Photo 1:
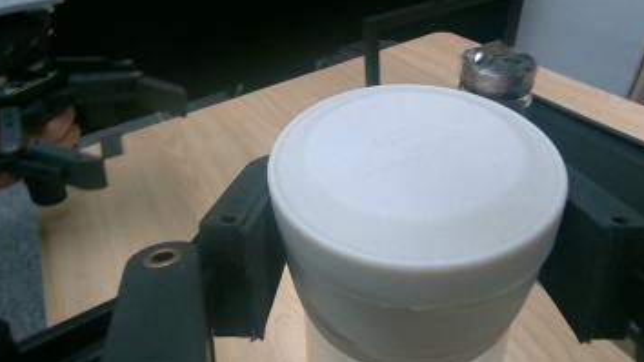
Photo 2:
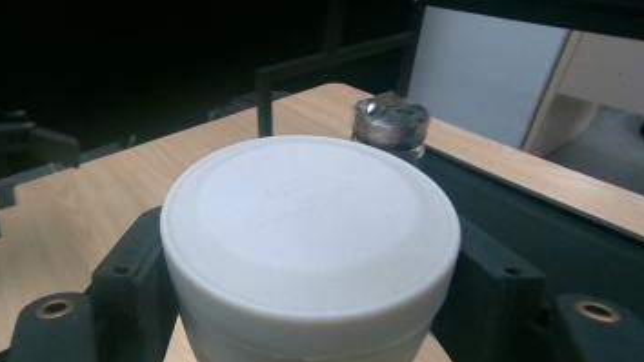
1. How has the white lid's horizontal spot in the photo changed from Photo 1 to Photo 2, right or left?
Left.
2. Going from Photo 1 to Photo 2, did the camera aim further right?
Yes.
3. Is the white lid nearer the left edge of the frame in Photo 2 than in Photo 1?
Yes.
